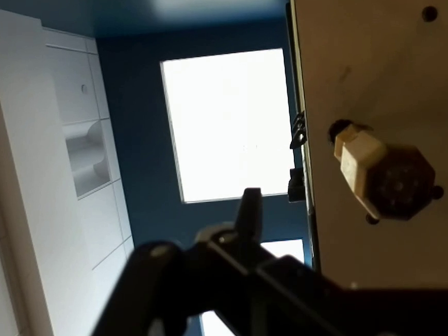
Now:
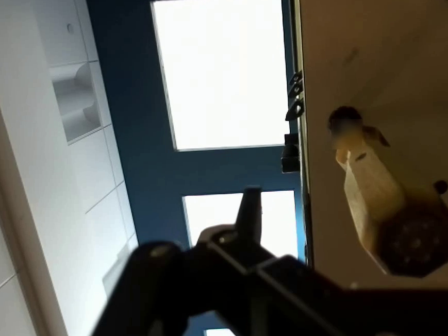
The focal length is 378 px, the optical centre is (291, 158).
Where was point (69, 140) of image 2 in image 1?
[79, 196]
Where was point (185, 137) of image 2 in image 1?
[192, 188]
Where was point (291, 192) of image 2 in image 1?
[299, 241]
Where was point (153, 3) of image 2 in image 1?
[163, 63]
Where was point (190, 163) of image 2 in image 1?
[198, 214]
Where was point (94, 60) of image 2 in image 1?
[105, 118]
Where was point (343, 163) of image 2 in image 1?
[340, 155]
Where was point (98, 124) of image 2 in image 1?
[107, 179]
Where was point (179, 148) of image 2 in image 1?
[187, 200]
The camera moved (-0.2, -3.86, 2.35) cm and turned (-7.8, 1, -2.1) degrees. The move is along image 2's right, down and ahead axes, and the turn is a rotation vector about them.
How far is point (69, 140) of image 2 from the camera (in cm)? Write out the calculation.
In image 1: (79, 196)
Lens distortion: small
Corrected for the turn = (79, 196) rotated by (7.8, -1, 2.1) degrees = (71, 137)
Shift in y = 137 - 140 = -3 px, too small to triangulate
Depth by eye ≈ 311.8 cm
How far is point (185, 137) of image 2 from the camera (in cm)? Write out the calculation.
In image 1: (192, 188)
Lens distortion: small
Corrected for the turn = (192, 188) rotated by (7.8, -1, 2.1) degrees = (185, 133)
Shift in y = 133 - 137 = -4 px, too small to triangulate
Depth by eye ≈ 388.8 cm
